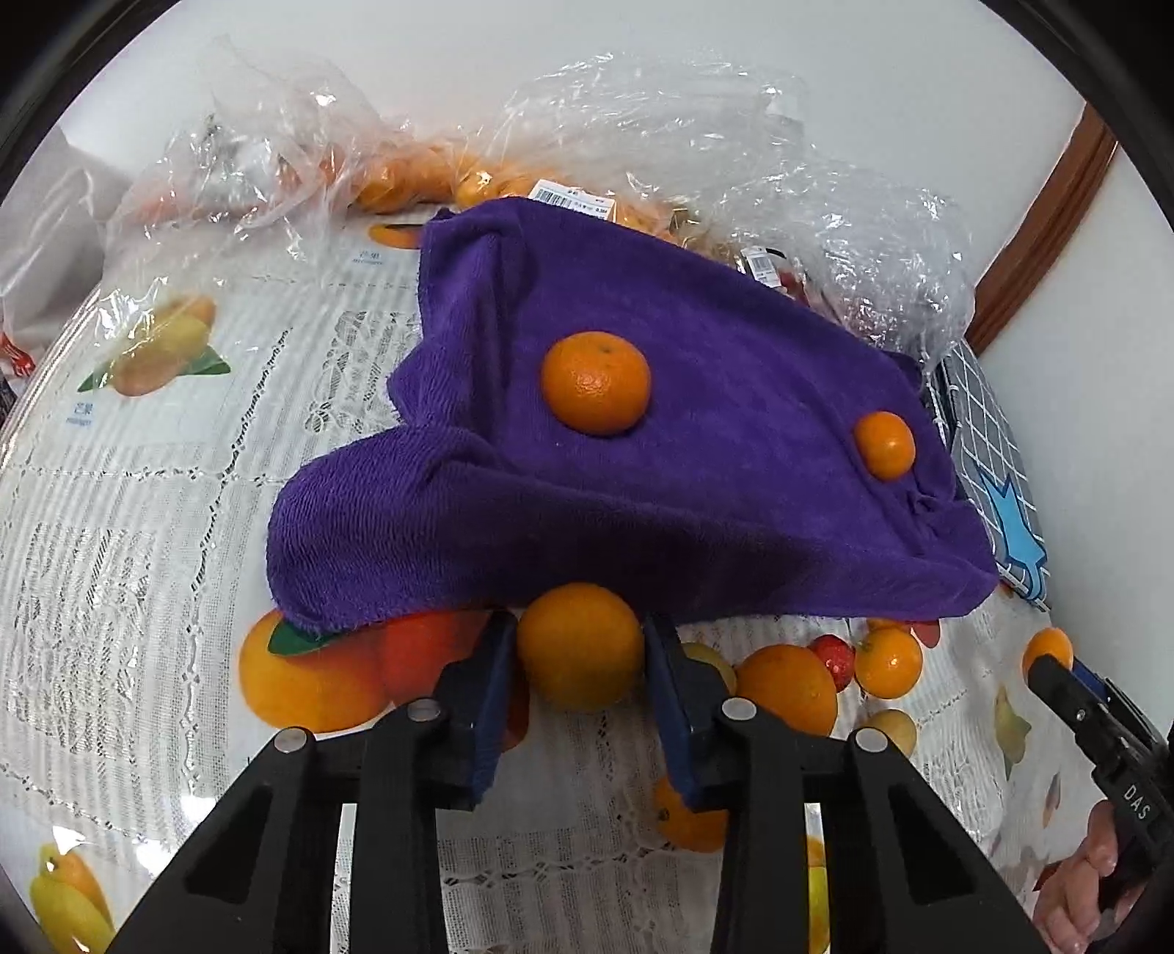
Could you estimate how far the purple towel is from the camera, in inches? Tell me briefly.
7.2 inches or so.
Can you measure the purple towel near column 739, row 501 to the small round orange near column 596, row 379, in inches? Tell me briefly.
It's about 3.1 inches.
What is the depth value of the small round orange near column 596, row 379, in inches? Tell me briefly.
It's 6.1 inches away.
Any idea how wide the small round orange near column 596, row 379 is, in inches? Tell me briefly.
I'd say 1.6 inches.
